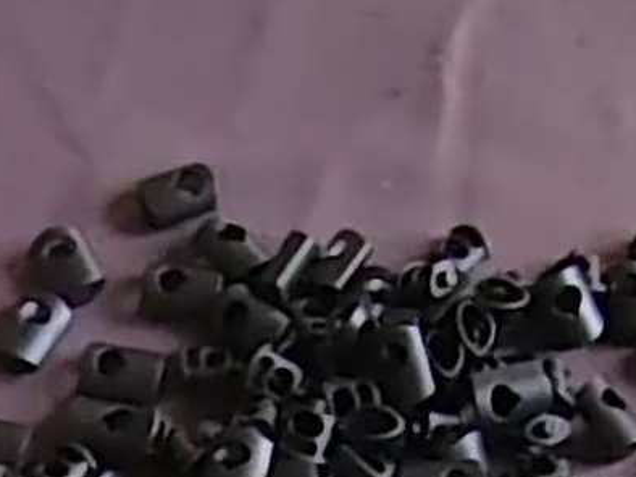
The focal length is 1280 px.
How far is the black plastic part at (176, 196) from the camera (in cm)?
34.4
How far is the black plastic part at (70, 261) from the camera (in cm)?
33.2
